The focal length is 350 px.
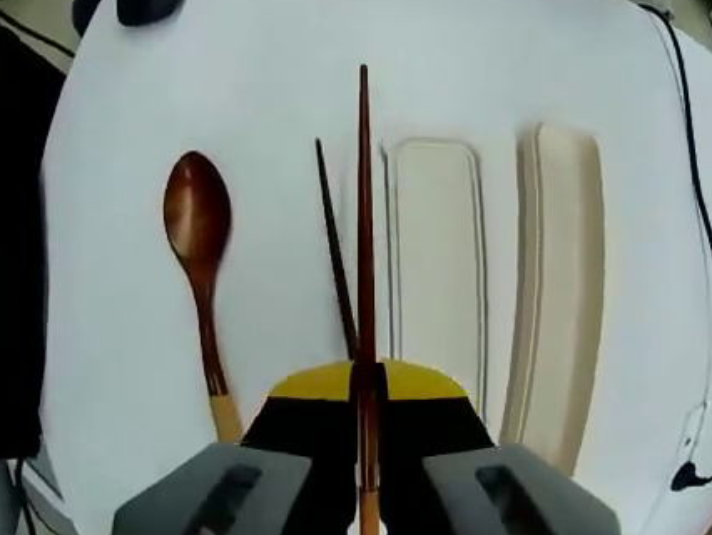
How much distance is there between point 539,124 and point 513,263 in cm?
9.6

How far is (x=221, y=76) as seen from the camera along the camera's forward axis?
0.185m

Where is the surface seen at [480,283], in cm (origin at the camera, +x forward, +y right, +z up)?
(19.4, 7.0, -1.1)

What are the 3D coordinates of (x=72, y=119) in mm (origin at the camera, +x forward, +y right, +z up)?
(175, -204, 93)

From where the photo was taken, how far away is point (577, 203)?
181 millimetres

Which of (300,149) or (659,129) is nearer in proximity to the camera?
(300,149)

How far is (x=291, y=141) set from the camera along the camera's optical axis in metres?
0.188

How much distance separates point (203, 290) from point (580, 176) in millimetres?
228

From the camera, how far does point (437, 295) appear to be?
19.2cm

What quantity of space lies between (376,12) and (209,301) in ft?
0.695

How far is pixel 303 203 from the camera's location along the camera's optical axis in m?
0.188

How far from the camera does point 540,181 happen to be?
0.182 meters

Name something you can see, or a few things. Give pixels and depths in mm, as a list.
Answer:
- spoon [198,254]: 173 mm

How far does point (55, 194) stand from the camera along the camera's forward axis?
0.174 metres

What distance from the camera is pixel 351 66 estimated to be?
0.627 ft

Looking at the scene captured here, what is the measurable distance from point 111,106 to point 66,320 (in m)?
0.147

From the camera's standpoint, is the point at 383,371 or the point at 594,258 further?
the point at 594,258

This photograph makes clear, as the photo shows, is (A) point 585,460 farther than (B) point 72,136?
Yes
